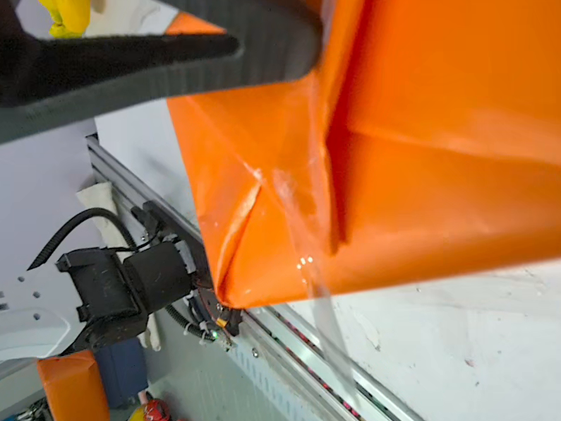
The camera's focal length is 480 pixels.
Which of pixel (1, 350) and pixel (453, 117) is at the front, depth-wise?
pixel (453, 117)
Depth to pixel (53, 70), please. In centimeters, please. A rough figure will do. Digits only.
10
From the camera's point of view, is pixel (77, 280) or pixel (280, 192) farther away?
pixel (77, 280)
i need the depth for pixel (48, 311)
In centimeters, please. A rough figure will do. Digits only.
40
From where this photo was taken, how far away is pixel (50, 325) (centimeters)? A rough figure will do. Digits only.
40
